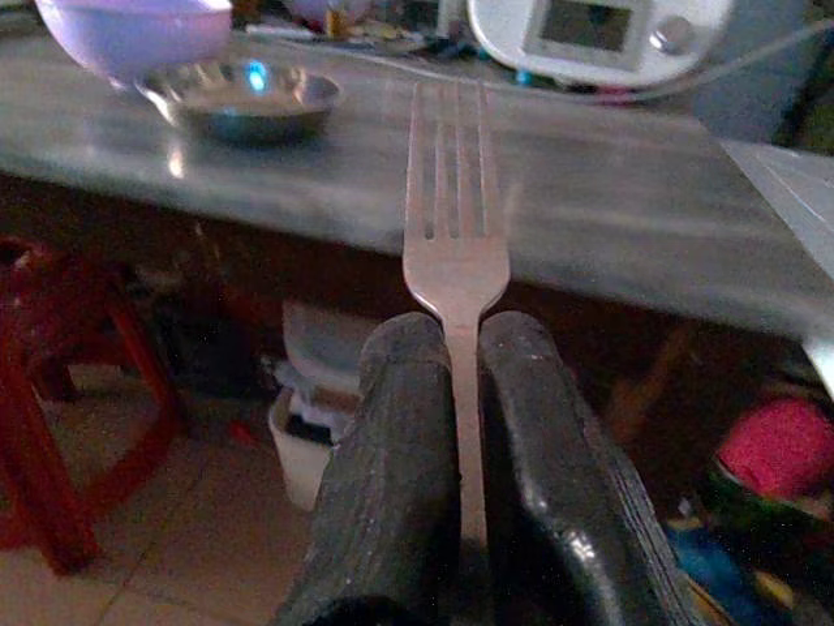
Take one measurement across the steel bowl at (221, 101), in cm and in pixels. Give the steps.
Actual span ≈ 12.3 cm
Endpoints: (153, 101), (338, 101)
Span in pixels = 338 - 153 = 185 px
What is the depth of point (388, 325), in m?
0.09
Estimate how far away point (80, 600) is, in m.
0.75
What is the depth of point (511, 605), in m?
0.06
